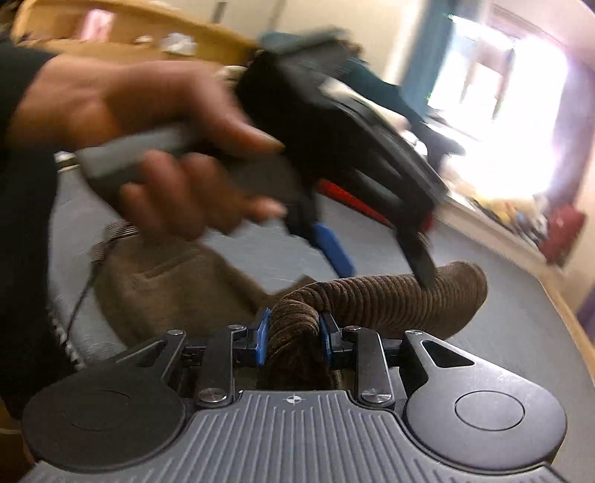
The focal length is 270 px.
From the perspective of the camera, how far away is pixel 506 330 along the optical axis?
55.2 centimetres

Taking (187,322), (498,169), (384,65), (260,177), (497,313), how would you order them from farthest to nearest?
(498,169) → (384,65) → (497,313) → (187,322) → (260,177)

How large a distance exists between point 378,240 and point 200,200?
2.470 feet

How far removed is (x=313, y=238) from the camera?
0.269 metres

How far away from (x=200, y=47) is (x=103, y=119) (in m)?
1.397

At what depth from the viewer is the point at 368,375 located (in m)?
0.066

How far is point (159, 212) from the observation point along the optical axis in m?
0.135

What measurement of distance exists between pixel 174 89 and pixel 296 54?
0.075 meters

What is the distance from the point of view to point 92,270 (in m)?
0.350

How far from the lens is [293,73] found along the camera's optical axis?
5.27 inches

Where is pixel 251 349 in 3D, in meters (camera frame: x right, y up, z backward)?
(-0.014, -0.033, -0.089)

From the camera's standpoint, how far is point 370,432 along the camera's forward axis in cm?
4.6

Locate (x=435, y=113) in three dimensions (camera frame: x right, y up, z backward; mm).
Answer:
(1106, 1071, -1723)

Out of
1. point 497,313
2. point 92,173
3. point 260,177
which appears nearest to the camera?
point 92,173

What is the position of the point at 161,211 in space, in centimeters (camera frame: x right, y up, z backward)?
(-6.9, 2.2, -13.5)

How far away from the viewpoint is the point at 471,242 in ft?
4.068

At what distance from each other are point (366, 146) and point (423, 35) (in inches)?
89.50

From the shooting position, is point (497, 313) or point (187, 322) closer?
point (187, 322)

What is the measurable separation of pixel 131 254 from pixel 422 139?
115.5 centimetres

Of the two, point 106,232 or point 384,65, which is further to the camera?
point 384,65

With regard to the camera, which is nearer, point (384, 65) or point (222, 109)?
point (222, 109)

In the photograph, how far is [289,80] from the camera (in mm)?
134

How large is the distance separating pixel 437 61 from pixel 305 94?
2255mm
